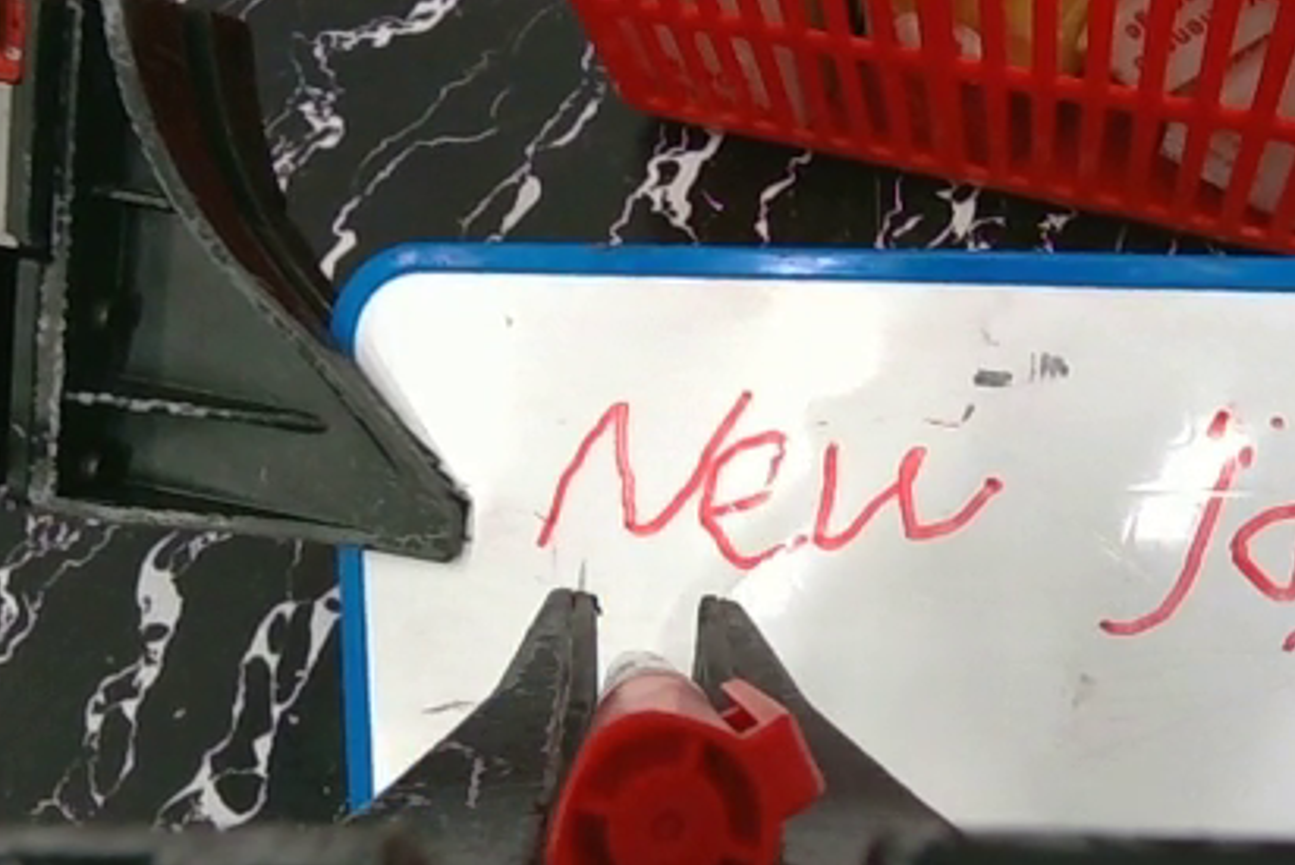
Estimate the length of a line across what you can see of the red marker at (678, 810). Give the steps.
True span ≈ 1.4 cm
Endpoints: (574, 767), (778, 851)
Apparent span = √((778 - 574)² + (851 - 767)²) = 221 px
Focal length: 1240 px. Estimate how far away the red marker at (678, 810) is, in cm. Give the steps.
Distance from the camera = focal length · true span / apparent span = 1240 · 1.4 / 221 = 7.9 cm
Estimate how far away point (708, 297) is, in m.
0.230
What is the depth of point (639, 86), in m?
0.441
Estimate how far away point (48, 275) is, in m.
0.226
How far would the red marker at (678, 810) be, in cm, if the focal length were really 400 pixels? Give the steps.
Distance from the camera = focal length · true span / apparent span = 400 · 1.4 / 221 = 2.5 cm
